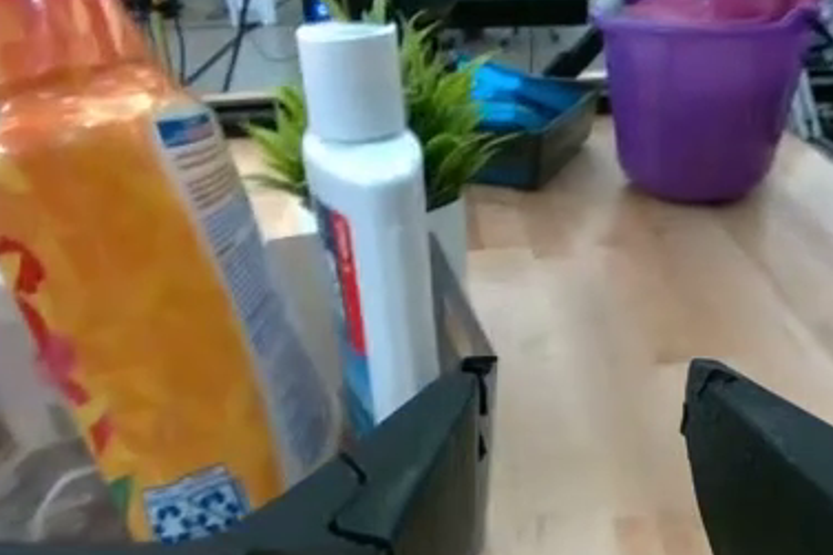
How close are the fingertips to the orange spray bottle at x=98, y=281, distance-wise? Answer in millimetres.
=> Looks like 149 mm.
